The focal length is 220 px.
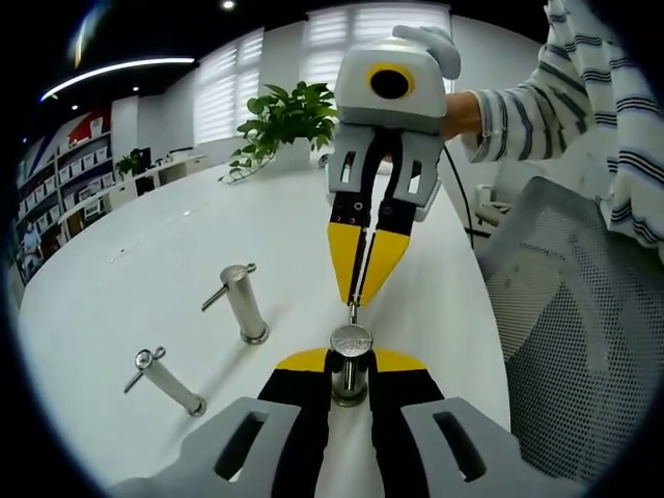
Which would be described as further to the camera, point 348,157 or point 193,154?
point 193,154

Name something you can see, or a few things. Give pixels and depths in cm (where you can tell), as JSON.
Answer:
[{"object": "pin", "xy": [351, 339], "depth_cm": 9.9}, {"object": "mesh chair", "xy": [565, 341]}, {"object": "potted plant", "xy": [282, 113], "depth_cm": 62.9}]

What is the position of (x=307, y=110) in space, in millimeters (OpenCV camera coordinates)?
(-140, -503, 645)

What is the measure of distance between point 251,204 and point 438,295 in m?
0.401

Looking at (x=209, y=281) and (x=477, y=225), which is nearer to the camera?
(x=209, y=281)

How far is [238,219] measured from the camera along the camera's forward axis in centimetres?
36.8

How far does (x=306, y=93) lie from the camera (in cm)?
65.0

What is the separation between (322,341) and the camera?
167mm

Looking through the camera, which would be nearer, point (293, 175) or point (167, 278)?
point (167, 278)

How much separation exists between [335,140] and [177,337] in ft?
0.707

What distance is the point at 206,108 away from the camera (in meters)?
2.578

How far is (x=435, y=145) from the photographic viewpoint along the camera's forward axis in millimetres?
133

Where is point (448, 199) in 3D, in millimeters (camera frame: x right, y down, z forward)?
(280, -150, 552)

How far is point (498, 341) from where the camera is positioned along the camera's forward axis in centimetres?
16.0

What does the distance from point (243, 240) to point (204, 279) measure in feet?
0.321

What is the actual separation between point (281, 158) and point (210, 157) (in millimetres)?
3327

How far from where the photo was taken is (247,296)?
0.453 feet

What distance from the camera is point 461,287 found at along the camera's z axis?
230mm
